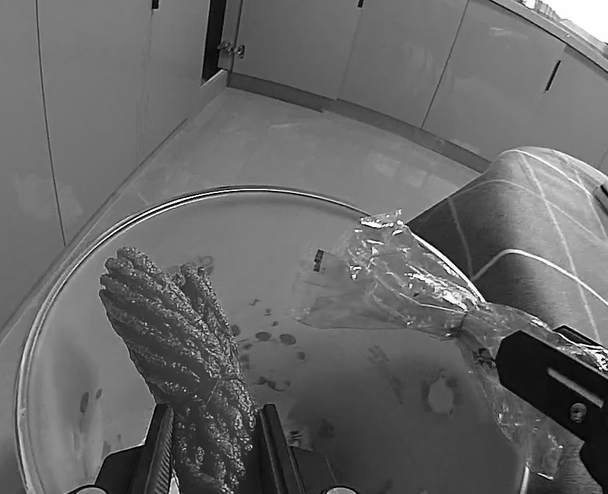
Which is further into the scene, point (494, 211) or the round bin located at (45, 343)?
Point (494, 211)
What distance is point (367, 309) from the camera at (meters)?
About 0.152 m
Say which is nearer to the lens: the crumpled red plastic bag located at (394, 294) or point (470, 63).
The crumpled red plastic bag located at (394, 294)
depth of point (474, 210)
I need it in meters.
About 0.295 m
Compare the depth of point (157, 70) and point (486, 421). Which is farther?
Point (157, 70)
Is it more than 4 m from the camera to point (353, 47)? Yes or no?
No
